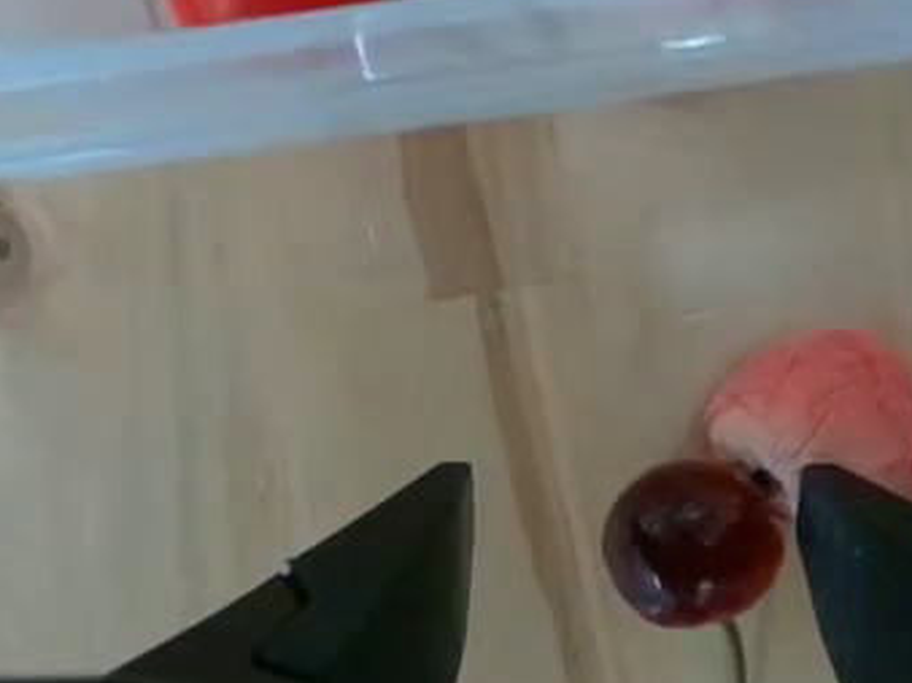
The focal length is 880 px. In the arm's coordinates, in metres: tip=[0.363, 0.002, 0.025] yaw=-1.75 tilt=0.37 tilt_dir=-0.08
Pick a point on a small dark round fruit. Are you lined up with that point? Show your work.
Small dark round fruit: pixel (694, 546)
Where the gripper would land: (641, 502)
Gap right in the image: about 0.007 m
Gap up in the image: about -0.006 m
Image right, in the arm's axes = (cos(yaw), sin(yaw)) = (cos(-1.75), sin(-1.75)) = (-0.178, -0.984)
Image up, in the arm's axes = (-sin(yaw), cos(yaw)) = (0.984, -0.178)
Move = gap right * image right + gap up * image up = 0.007 * (-0.178, -0.984) + (-0.006) * (0.984, -0.178) = (-0.007, -0.006) m
Target = tip + move = (0.363, 0.002) + (-0.007, -0.006) = (0.356, -0.004) m
Distance to move = sqrt((-0.007)^2 + (-0.006)^2) = 0.009 m
Lined up (within 0.02 m)? 0.009 < 0.02, so yes
